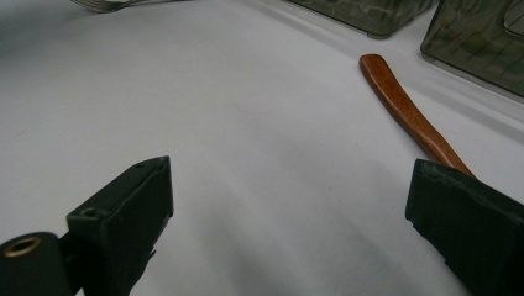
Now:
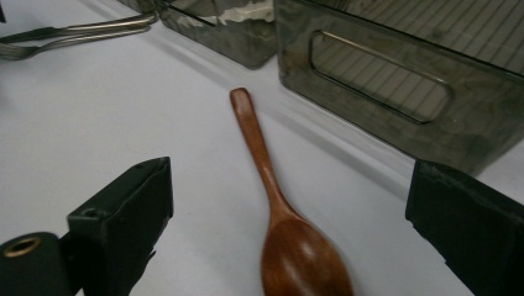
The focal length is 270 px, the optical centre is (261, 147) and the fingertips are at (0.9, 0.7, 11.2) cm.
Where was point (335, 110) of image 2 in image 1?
[509, 86]
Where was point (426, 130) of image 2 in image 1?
out of view
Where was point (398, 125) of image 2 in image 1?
out of view
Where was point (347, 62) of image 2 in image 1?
out of view
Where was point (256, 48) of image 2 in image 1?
[394, 11]
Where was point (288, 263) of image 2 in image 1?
out of view
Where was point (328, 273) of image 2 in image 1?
out of view
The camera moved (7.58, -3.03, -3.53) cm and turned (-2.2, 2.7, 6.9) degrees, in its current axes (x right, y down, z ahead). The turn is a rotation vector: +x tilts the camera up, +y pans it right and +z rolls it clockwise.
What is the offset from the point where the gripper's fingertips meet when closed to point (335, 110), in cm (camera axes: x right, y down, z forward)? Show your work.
In image 1: (509, 86)
Lens distortion: small
With the camera's turn undone = (509, 86) rotated by (2.2, -2.7, -6.9) degrees = (480, 50)
Disparity in x = 480 - 335 = 145 px
Pixels from centre = 480 - 261 = 219 px
Depth = (focal length * move right - pixels from centre * move ahead) / disparity = (270 * 7.58 - 219 * (-3.53)) / 145 = (2046.6 - (-773.07)) / 145 = 2819.67 / 145 = 19.4 cm
Right of the camera = (x - centre x) * depth / focal length = (335 - 261) * 19.4 / 270 = 5.3 cm
Down from the camera = (y - centre y) * depth / focal length = (110 - 147) * 19.4 / 270 = -2.7 cm
From the fingertips = (right, down, depth) - fingertips = (5.3, -2.7, 19.4) - (0.9, 0.7, 11.2) = (4.4, -3.4, 8.2) cm
Would closing now pinch that exact spot? no
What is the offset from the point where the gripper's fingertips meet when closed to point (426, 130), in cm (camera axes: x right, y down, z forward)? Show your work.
In image 1: out of view, so can't triangulate
Estimated depth ~ 14.8 cm
Right of the camera ~ 9.2 cm
Down from the camera ~ -1.0 cm
From the fingertips = (right, down, depth) - fingertips = (9.2, -1.0, 14.8) - (0.9, 0.7, 11.2) = (8.3, -1.7, 3.6) cm
Would closing now pinch that exact spot? no
